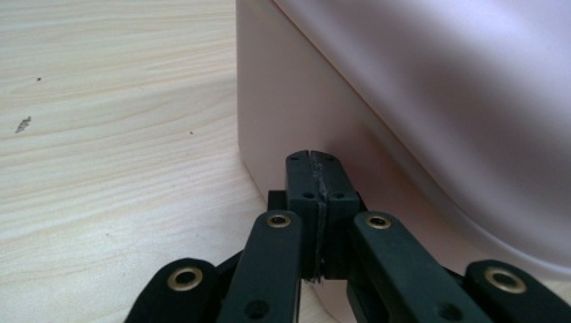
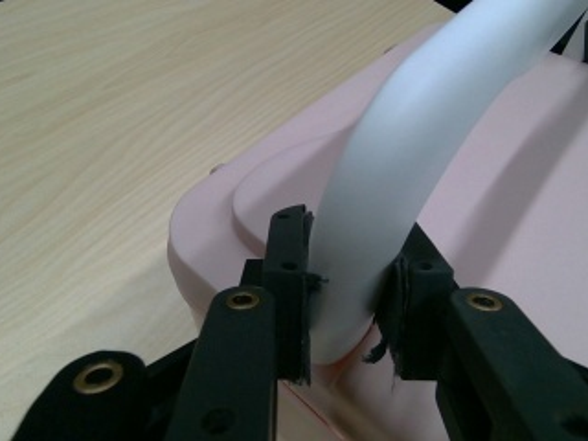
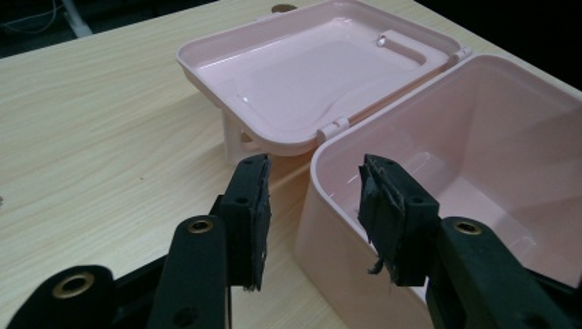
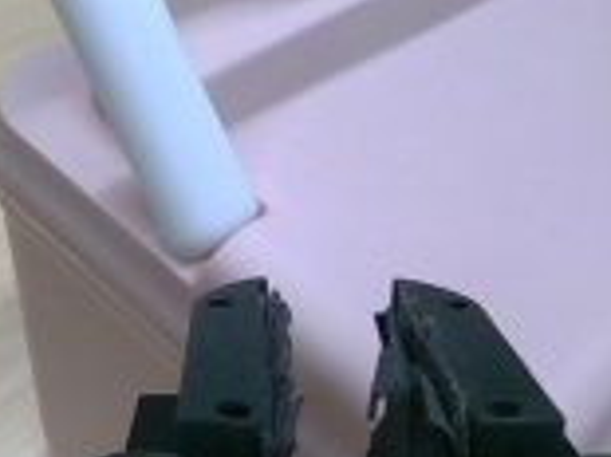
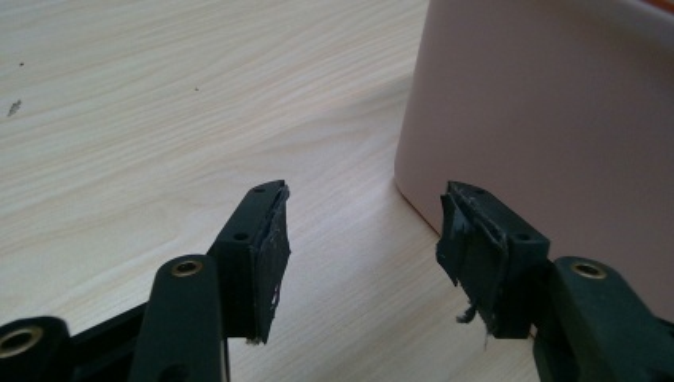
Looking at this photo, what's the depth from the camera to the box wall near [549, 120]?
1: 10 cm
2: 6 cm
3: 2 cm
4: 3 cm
1
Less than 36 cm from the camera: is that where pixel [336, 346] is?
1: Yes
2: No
1
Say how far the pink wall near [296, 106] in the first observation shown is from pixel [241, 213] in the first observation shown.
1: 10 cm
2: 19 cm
1
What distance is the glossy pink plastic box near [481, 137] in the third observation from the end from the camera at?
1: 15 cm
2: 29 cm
2
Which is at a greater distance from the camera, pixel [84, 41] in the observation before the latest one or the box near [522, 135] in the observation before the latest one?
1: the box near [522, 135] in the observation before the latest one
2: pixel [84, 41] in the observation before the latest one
1
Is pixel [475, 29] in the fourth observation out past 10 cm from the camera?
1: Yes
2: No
1
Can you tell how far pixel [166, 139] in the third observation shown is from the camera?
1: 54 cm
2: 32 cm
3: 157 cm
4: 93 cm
2
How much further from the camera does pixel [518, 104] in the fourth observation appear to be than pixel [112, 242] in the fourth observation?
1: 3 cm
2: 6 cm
1
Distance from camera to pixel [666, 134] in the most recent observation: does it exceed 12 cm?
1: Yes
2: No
2
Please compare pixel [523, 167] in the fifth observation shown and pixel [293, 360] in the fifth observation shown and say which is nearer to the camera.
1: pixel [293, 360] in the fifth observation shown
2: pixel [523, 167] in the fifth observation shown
2
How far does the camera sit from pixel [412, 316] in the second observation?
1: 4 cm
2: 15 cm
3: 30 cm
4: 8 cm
4
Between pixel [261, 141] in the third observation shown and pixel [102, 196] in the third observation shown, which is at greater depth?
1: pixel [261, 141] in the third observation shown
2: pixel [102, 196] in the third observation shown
2
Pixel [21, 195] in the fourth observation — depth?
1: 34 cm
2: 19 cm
2
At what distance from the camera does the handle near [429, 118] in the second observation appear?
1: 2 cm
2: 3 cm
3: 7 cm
3
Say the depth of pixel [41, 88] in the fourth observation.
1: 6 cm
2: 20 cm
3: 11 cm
2
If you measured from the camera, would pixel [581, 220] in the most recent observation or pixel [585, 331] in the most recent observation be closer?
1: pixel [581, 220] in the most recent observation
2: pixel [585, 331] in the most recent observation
2
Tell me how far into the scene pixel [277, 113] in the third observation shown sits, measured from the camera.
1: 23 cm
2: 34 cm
1
